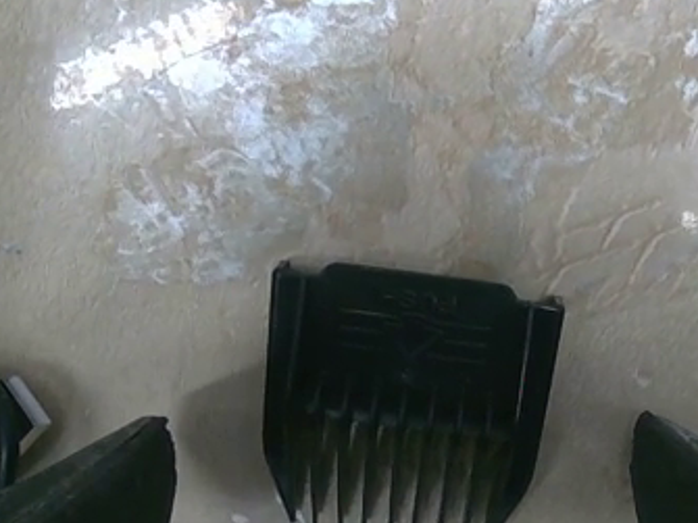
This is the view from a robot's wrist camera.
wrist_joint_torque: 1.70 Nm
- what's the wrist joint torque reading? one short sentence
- The wrist joint torque reads 1.70 Nm.
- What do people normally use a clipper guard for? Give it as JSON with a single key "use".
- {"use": "setting the cut length when trimming hair with clippers"}
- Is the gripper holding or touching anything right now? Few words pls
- No, nothing between the fingers
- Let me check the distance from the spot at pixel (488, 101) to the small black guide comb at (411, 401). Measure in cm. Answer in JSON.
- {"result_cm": 5.3}
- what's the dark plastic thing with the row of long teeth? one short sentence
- It's a guide comb for a hair clipper.
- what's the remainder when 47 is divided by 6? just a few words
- Remainder of 5
